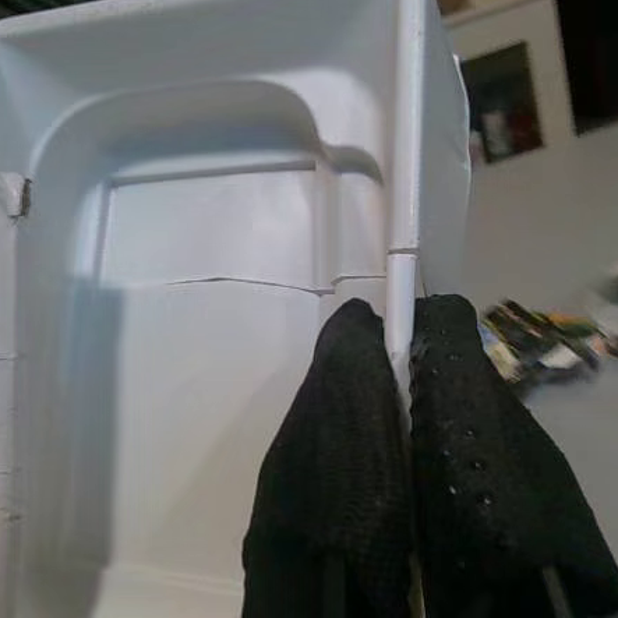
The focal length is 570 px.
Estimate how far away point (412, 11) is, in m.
0.100
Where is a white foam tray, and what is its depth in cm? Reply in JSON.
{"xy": [237, 147], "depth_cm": 13.5}
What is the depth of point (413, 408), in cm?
7.1
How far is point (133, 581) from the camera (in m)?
0.121
